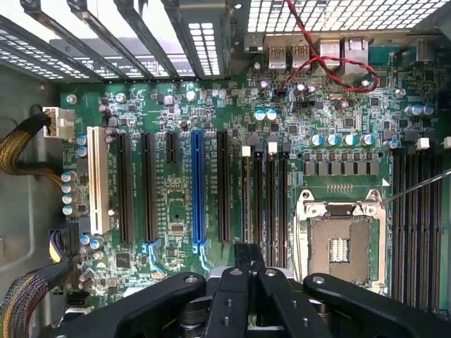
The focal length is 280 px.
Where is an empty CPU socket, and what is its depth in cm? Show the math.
Location: (338, 243)
Opposite edges: (311, 250), (368, 250)
Size in the image = 368 - 311 = 57 px
Real size ≈ 4.7 cm
Depth = focal length × real size / size in the image = 280 × 4.7 / 57 = 23.1 cm
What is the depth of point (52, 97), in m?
0.229
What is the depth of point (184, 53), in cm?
16.9
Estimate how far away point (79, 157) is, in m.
0.231
